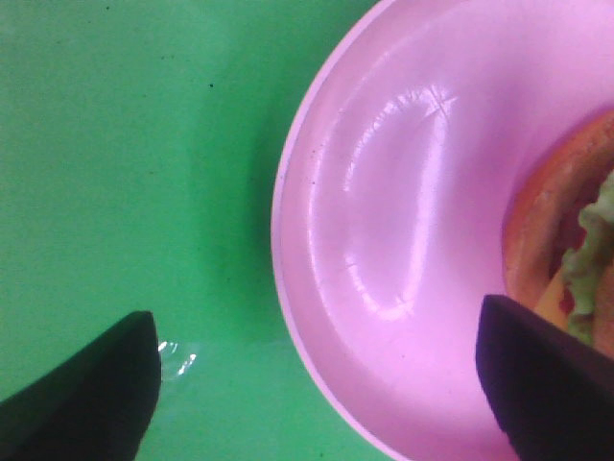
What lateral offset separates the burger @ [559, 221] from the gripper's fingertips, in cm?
Right 9.7 cm.
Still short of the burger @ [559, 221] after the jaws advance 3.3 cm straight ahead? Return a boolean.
True
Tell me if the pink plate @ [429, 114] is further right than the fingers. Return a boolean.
True
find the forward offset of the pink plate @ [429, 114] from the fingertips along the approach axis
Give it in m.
Roughly 0.081 m.
